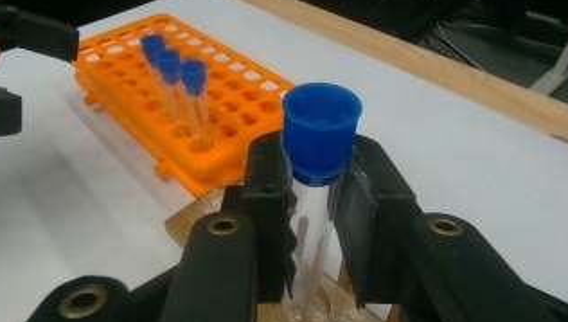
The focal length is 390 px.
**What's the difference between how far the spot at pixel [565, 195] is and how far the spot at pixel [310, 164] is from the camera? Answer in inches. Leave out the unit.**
9.5

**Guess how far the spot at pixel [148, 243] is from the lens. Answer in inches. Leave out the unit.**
11.0

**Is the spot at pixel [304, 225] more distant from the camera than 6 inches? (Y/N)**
N.

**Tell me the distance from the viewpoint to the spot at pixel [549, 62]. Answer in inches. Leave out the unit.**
64.7

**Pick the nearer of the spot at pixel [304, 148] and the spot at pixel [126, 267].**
spot at pixel [304, 148]

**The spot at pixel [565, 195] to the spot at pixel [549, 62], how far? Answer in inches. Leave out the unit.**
65.4

